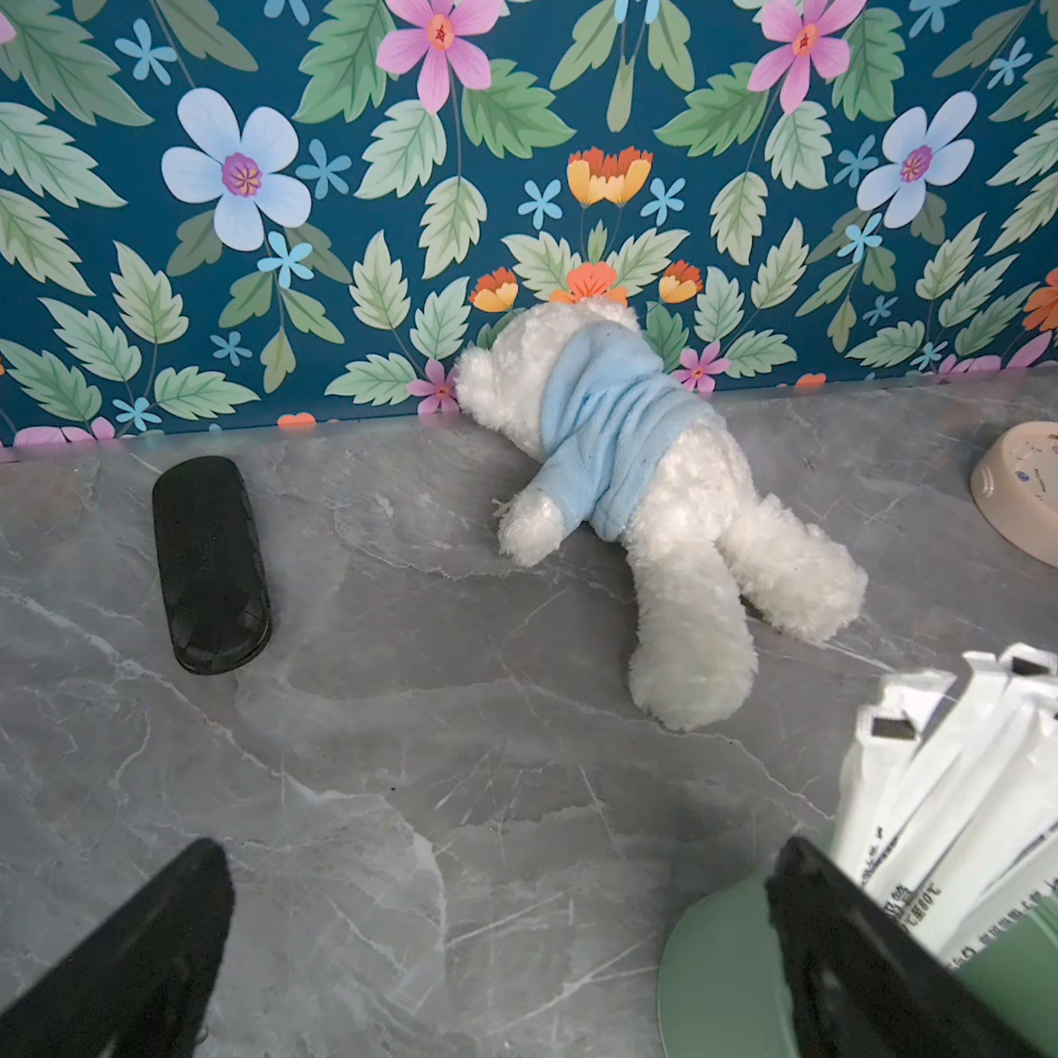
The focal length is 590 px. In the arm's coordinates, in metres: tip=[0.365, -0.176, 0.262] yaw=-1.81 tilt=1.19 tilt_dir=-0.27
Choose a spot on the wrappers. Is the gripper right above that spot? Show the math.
Wrappers: pixel (973, 805)
Spot straight below the gripper: (471, 1011)
Error right in the image ≈ 0.133 m
Error up in the image ≈ 0.029 m
Image right, in the arm's axes = (cos(yaw), sin(yaw)) = (cos(-1.81), sin(-1.81)) = (-0.237, -0.972)
Image up, in the arm's axes = (-sin(yaw), cos(yaw)) = (0.972, -0.237)
Move = error right * image right + error up * image up = 0.133 * (-0.237, -0.972) + 0.029 * (0.972, -0.237) = (-0.003, -0.136) m
Target = tip + move = (0.365, -0.176) + (-0.003, -0.136) = (0.362, -0.312) m
Distance to move = sqrt((-0.003)^2 + (-0.136)^2) = 0.136 m
Lined up (within 0.02 m)? 0.136 >= 0.02, so no
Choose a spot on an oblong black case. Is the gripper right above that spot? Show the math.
Oblong black case: pixel (212, 565)
Spot straight below the gripper: (471, 1011)
Error right in the image ≈ -0.176 m
Error up in the image ≈ 0.209 m
Image right, in the arm's axes = (cos(yaw), sin(yaw)) = (cos(-1.81), sin(-1.81)) = (-0.237, -0.972)
Image up, in the arm's axes = (-sin(yaw), cos(yaw)) = (0.972, -0.237)
Move = error right * image right + error up * image up = -0.176 * (-0.237, -0.972) + 0.209 * (0.972, -0.237) = (0.245, 0.122) m
Target = tip + move = (0.365, -0.176) + (0.245, 0.122) = (0.610, -0.054) m
Distance to move = sqrt(0.245^2 + 0.122^2) = 0.274 m
Lined up (within 0.02 m)? 0.274 >= 0.02, so no
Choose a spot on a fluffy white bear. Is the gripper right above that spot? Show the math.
Fluffy white bear: pixel (653, 498)
Spot straight below the gripper: (471, 1011)
Error right in the image ≈ 0.101 m
Error up in the image ≈ 0.232 m
Image right, in the arm's axes = (cos(yaw), sin(yaw)) = (cos(-1.81), sin(-1.81)) = (-0.237, -0.972)
Image up, in the arm's axes = (-sin(yaw), cos(yaw)) = (0.972, -0.237)
Move = error right * image right + error up * image up = 0.101 * (-0.237, -0.972) + 0.232 * (0.972, -0.237) = (0.202, -0.153) m
Target = tip + move = (0.365, -0.176) + (0.202, -0.153) = (0.567, -0.329) m
Distance to move = sqrt(0.202^2 + (-0.153)^2) = 0.253 m
Lined up (within 0.02 m)? 0.253 >= 0.02, so no
